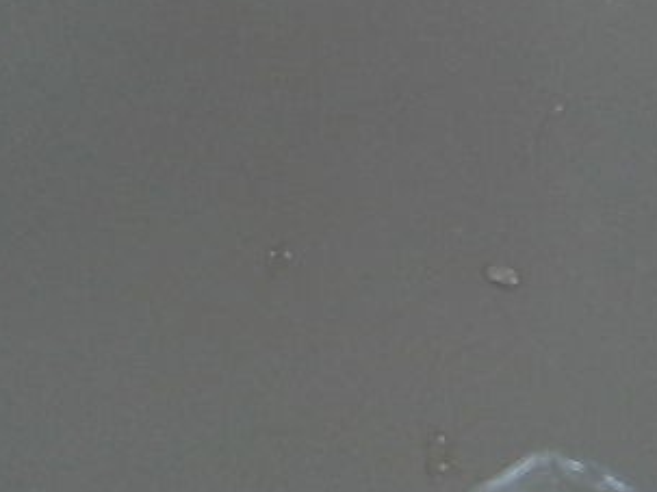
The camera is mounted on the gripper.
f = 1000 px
Could you estimate how far the spot at column 423, row 434 is from the camera, in centimeters? Number only.
19.7
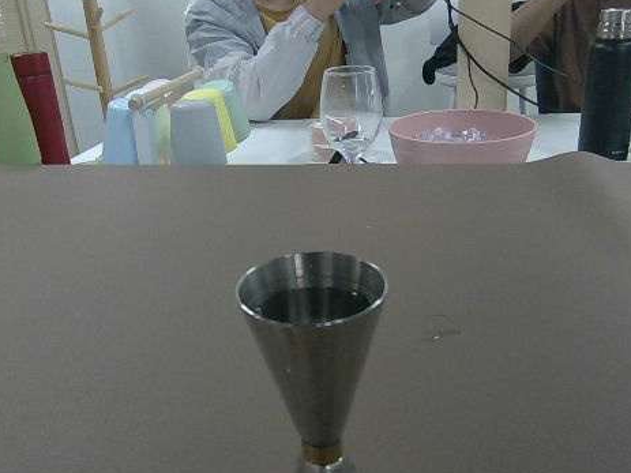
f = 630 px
Could you estimate how far the spot at column 588, row 233 is from the camera, in centimeters? Number only.
50.3
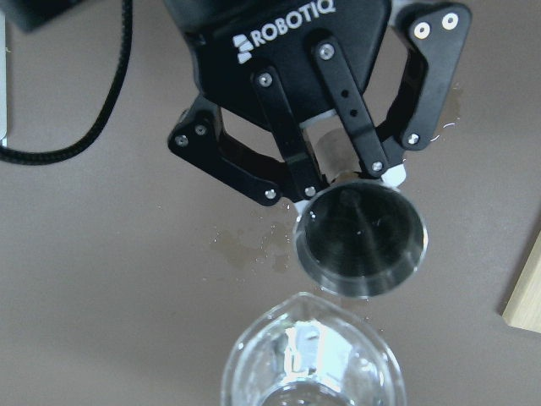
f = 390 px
Could you estimate how far the spot at column 48, row 38 is from the camera, in centimeters? Number only.
38.9
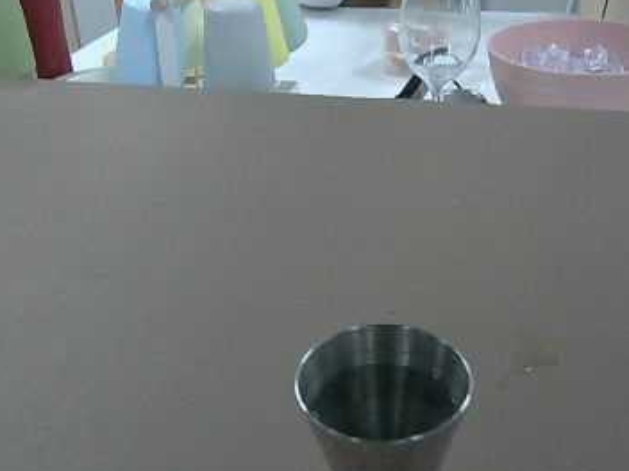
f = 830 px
Could you estimate how far the spot at column 536, row 248 is from the camera, in centimeters? Number only.
49.6
